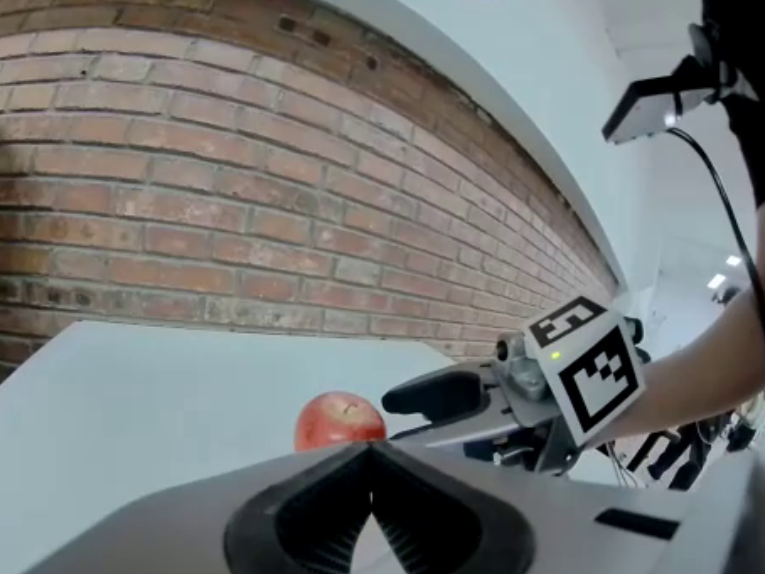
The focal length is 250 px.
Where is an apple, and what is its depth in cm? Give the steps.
Position in the image: (336, 418)
Edges: (297, 423), (377, 412)
Span in the image = sqrt((377 - 297)^2 + (423 - 412)^2) = 81 px
True span ≈ 6.5 cm
Distance = focal length * true span / span in the image = 250 * 6.5 / 81 = 20.1 cm
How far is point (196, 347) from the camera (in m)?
0.373
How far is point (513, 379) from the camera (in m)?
0.167
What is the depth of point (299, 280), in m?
0.502
